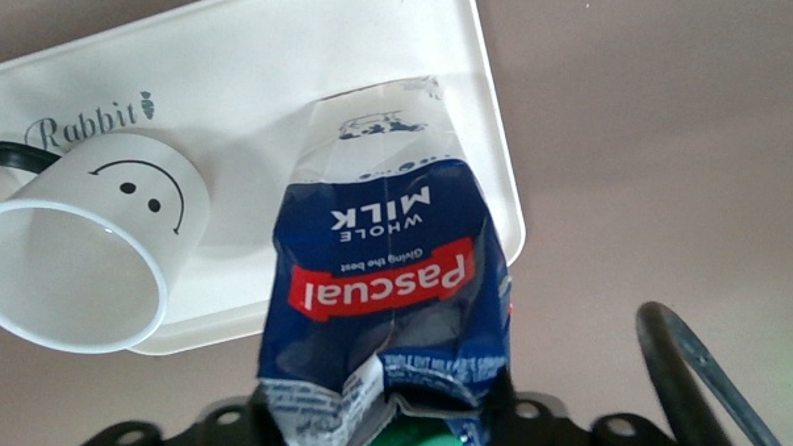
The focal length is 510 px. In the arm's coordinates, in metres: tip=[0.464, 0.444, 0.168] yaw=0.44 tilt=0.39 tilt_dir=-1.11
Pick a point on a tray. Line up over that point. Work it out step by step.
Tray: at (330, 33)
Spot straight below the gripper: (400, 144)
Error right in the image ≈ -0.036 m
Error up in the image ≈ 0.068 m
Image right, in the arm's axes = (cos(yaw), sin(yaw)) = (cos(0.44), sin(0.44)) = (0.905, 0.426)
Image up, in the arm's axes = (-sin(yaw), cos(yaw)) = (-0.426, 0.905)
Move = error right × image right + error up × image up = -0.036 × (0.905, 0.426) + 0.068 × (-0.426, 0.905) = (-0.062, 0.046) m
Goal = tip + move = (0.464, 0.444) + (-0.062, 0.046) = (0.402, 0.490) m
Distance to move = √((-0.062)² + 0.046²) = 0.077 m
Already lined up (within 0.02 m)? 0.077 ≥ 0.02, so no
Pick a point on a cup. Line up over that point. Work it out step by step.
Cup: at (94, 257)
Spot straight below the gripper: (400, 144)
Error right in the image ≈ -0.172 m
Error up in the image ≈ -0.043 m
Image right, in the arm's axes = (cos(yaw), sin(yaw)) = (cos(0.44), sin(0.44)) = (0.905, 0.426)
Image up, in the arm's axes = (-sin(yaw), cos(yaw)) = (-0.426, 0.905)
Move = error right × image right + error up × image up = -0.172 × (0.905, 0.426) + (-0.043) × (-0.426, 0.905) = (-0.137, -0.112) m
Goal = tip + move = (0.464, 0.444) + (-0.137, -0.112) = (0.327, 0.332) m
Distance to move = √((-0.137)² + (-0.112)²) = 0.177 m
Already lined up (within 0.02 m)? 0.177 ≥ 0.02, so no
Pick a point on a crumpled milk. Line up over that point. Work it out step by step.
Crumpled milk: at (383, 270)
Spot straight below the gripper: (400, 144)
Error right in the image ≈ -0.001 m
Error up in the image ≈ 0.036 m (as if seen from straight overhead; perspective puts the point's pixel below the landing spot)
Image right, in the arm's axes = (cos(yaw), sin(yaw)) = (cos(0.44), sin(0.44)) = (0.905, 0.426)
Image up, in the arm's axes = (-sin(yaw), cos(yaw)) = (-0.426, 0.905)
Move = error right × image right + error up × image up = -0.001 × (0.905, 0.426) + 0.036 × (-0.426, 0.905) = (-0.016, 0.032) m
Goal = tip + move = (0.464, 0.444) + (-0.016, 0.032) = (0.448, 0.476) m
Distance to move = √((-0.016)² + 0.032²) = 0.036 m
Already lined up (within 0.02 m)? 0.036 ≥ 0.02, so no
